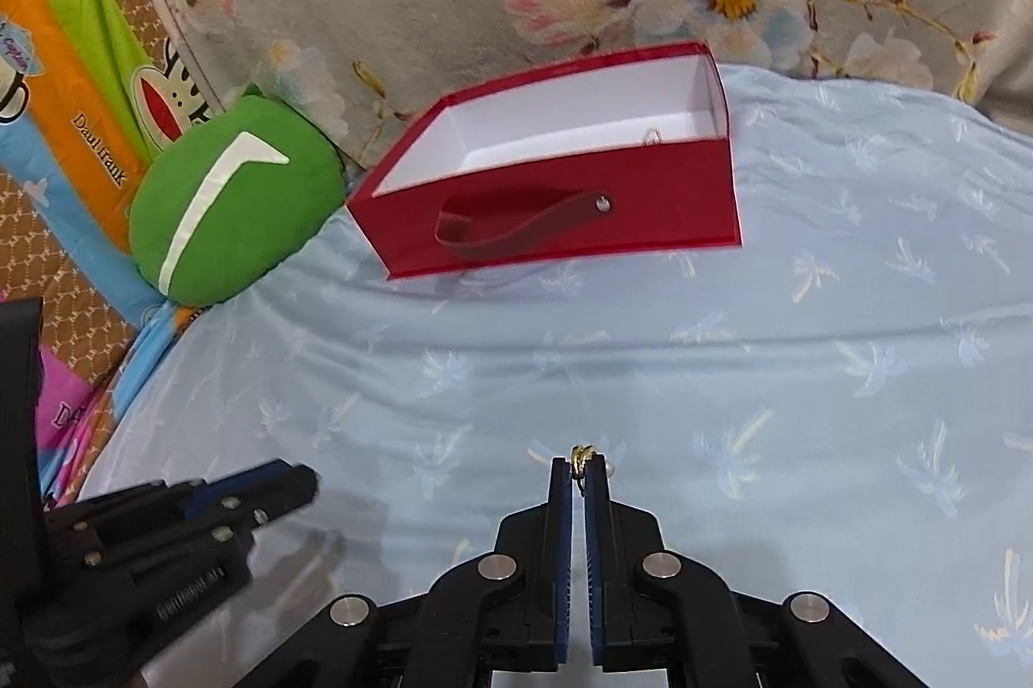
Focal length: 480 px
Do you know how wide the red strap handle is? Around 0.047 m across.
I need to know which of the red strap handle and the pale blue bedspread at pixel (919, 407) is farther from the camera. the red strap handle
